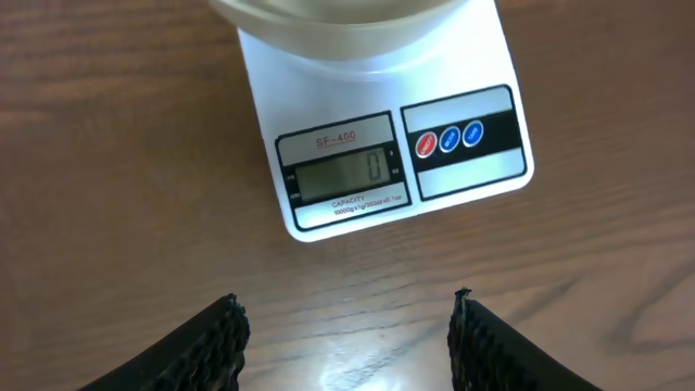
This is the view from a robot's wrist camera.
<question>By how much, and which way, is the scale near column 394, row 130 off to the side of the gripper (mm)? Roughly is fine. Tell me briefly.</question>
<answer>Probably 26 millimeters to the right.</answer>
<question>In the direction the gripper is pointing, how far off is the scale (mm)? Roughly is fine. Tell me briefly.</question>
<answer>The scale: 126 millimeters.</answer>
<question>How much higher or lower than the tool line is the scale, as seen by the wrist camera (mm)? Roughly is fine. Tell me briefly.</question>
<answer>Moving 17 millimeters up aligns it.</answer>
